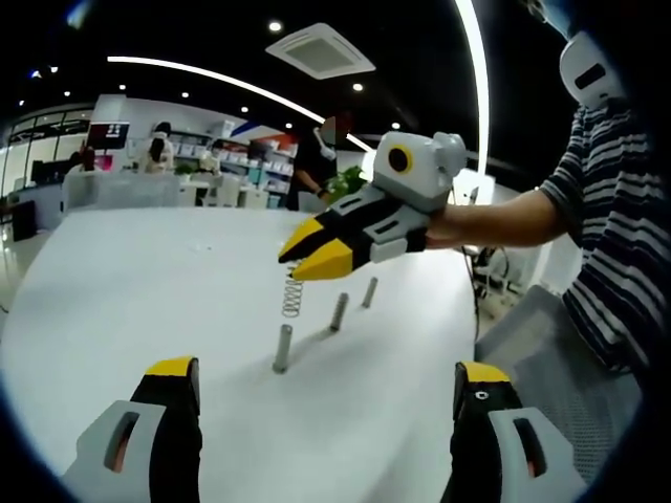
distance from camera to point (350, 323)?
a. 239 millimetres
b. 169 millimetres
c. 482 millimetres
d. 340 millimetres
Answer:
d
Which has the lower depth value, point (197, 272) or point (363, 296)?
a. point (197, 272)
b. point (363, 296)
Answer:
a
Which is farther away in this picture, point (449, 107) or point (222, 122)?
a. point (449, 107)
b. point (222, 122)
Answer:
b
What's the distance to point (218, 343) from the camera position?
a. 126 millimetres
b. 393 millimetres
c. 223 millimetres
Answer:
c
Based on this photo, what's the distance between point (233, 156) and point (197, 272)?
a. 4966 millimetres
b. 3496 millimetres
c. 7054 millimetres
d. 10020 millimetres
Answer:
a
Point (233, 156) is how far from the camera?
a. 10671 millimetres
b. 6750 millimetres
c. 4270 millimetres
Answer:
c
In the actual world, point (218, 343) is how far from point (449, 107)?
a. 1365 millimetres
b. 1970 millimetres
c. 4101 millimetres
d. 2842 millimetres
Answer:
c
